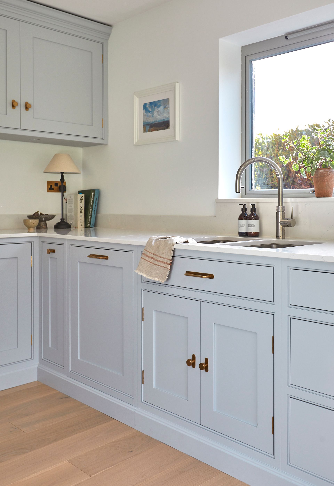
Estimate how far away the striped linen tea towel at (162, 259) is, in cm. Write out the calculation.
Opposite edges: (180, 236), (146, 278)
Actual span ~ 22.5 cm
Apparent span = sqrt((180 - 146)**2 + (278 - 236)**2) = 54 px
Focal length ~ 450 px
Depth = focal length * actual span / apparent span = 450 * 22.5 / 54 = 187.5 cm
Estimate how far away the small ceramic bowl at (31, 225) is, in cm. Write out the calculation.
Opposite edges: (23, 221), (38, 221)
Actual span ~ 10.2 cm
Apparent span = 38 - 23 = 15 px
Depth = focal length * actual span / apparent span = 450 * 10.2 / 15 = 306.0 cm
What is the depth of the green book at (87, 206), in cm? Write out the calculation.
Opposite edges: (86, 189), (89, 227)
Actual span ~ 27.3 cm
Apparent span = sqrt((89 - 86)**2 + (227 - 189)**2) = 38 px
Depth = focal length * actual span / apparent span = 450 * 27.3 / 38 = 323.3 cm
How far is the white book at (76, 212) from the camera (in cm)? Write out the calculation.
Opposite edges: (75, 193), (75, 227)
Actual span ~ 24.5 cm
Apparent span = 227 - 193 = 34 px
Depth = focal length * actual span / apparent span = 450 * 24.5 / 34 = 324.3 cm
